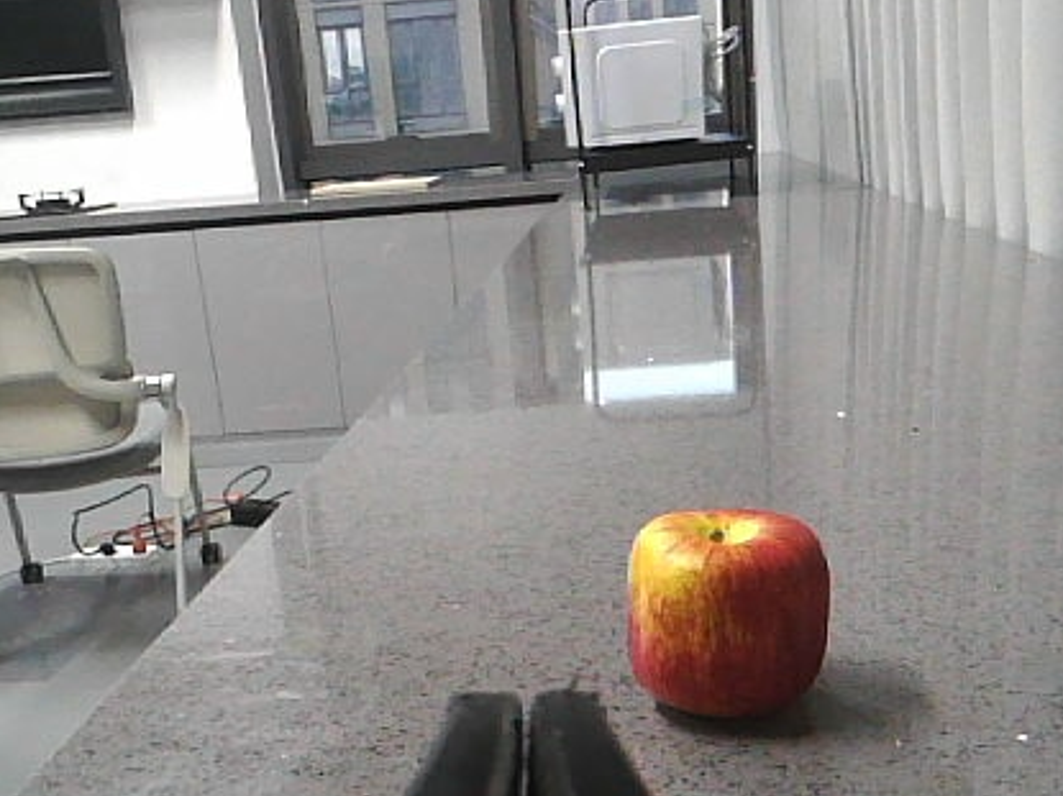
Before the grasp: does the apple fit within a 3.8 cm grip aperture? Answer yes or no.
No
Need depth of the apple from the camera. Answer in cm.
40.3 cm
